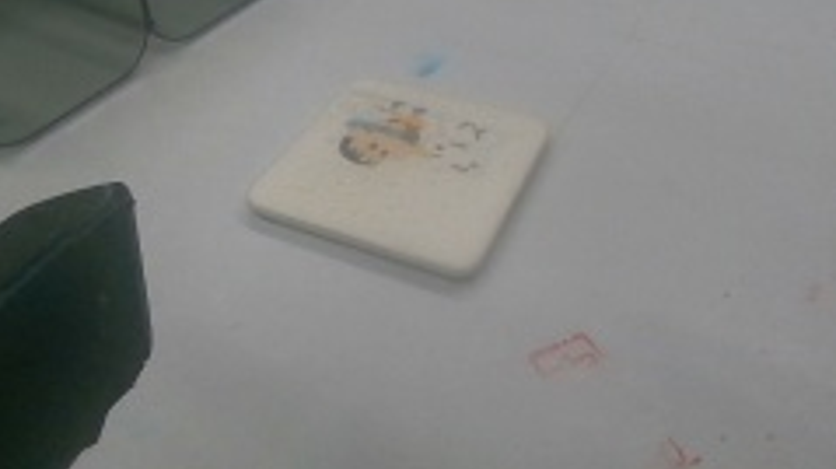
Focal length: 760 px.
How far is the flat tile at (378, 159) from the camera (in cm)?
19.6
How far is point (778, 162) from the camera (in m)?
0.194
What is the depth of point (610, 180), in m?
0.187
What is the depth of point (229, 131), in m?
0.200
